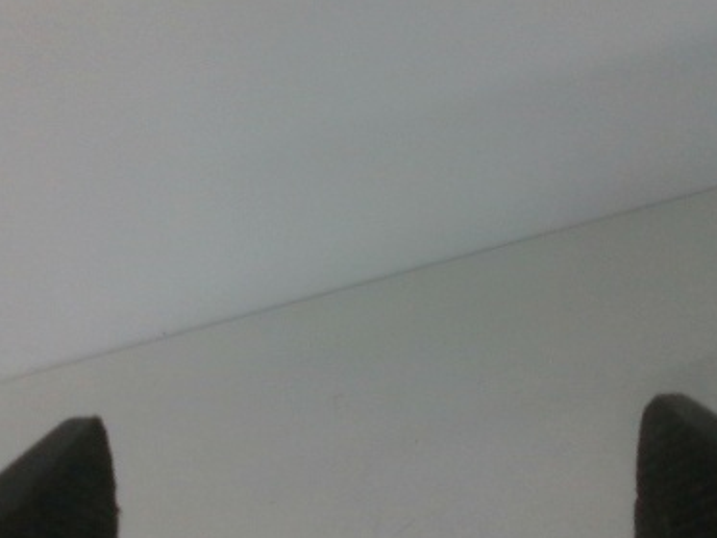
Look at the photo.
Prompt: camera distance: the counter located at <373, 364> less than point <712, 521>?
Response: no

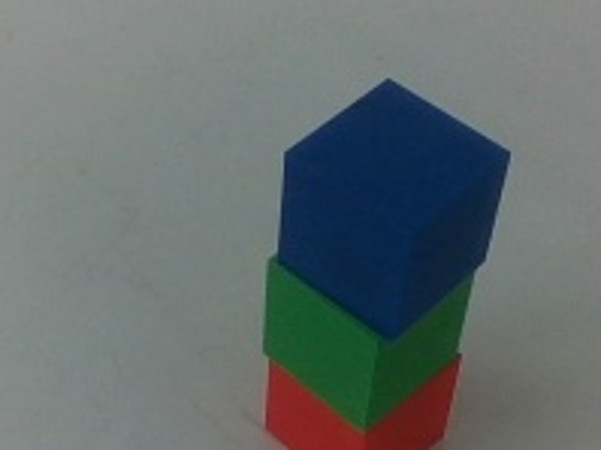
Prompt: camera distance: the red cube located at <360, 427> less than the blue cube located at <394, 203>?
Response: no

